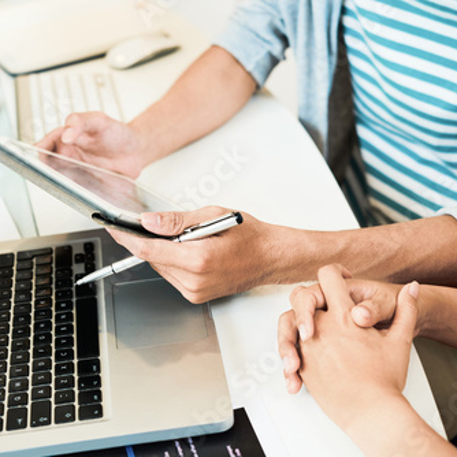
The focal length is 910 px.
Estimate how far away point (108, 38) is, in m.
1.376
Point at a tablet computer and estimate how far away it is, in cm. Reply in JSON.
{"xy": [81, 184], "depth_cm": 90.9}
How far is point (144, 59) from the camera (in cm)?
134.7
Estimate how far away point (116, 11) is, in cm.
144.8
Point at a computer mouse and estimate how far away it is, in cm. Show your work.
Pixel: (140, 49)
Opposite edges: (106, 59), (177, 43)
Span in the image = sqrt((177 - 106)^2 + (59 - 43)^2) = 73 px
True span ≈ 10.8 cm
Depth = focal length * true span / span in the image = 910 * 10.8 / 73 = 134.6 cm
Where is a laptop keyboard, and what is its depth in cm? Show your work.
Pixel: (36, 342)
Opposite edges: (22, 428), (51, 248)
Span in the image = sqrt((51 - 22)^2 + (428 - 248)^2) = 182 px
True span ≈ 18.0 cm
Depth = focal length * true span / span in the image = 910 * 18.0 / 182 = 90.0 cm
